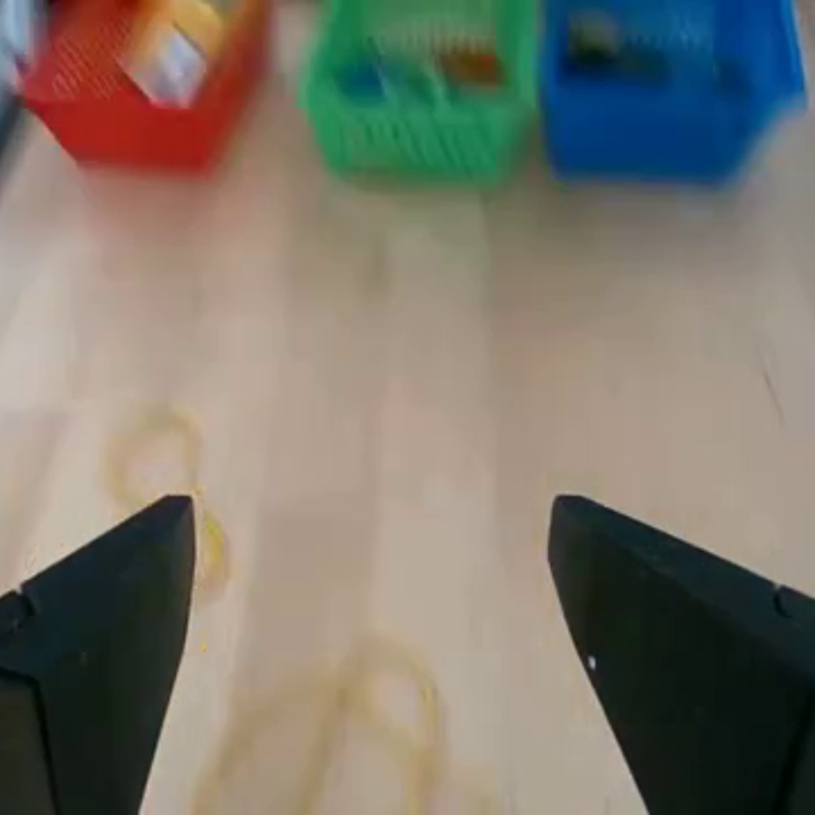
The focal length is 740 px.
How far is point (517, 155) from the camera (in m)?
0.400
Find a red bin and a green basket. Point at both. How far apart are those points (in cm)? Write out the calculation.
Red bin: at (112, 125), depth: about 40.6 cm
Green basket: at (453, 139), depth: about 36.5 cm
Gap across the image: about 18.3 cm
Depth gap = 40.6 - 36.5 = 4.1 cm
Straight-line distance = sqrt(gap across the image^2 + depth gap^2) = sqrt(18.3^2 + 4.1^2) = 18.8 cm
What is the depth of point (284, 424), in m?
0.319
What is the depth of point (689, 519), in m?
0.277
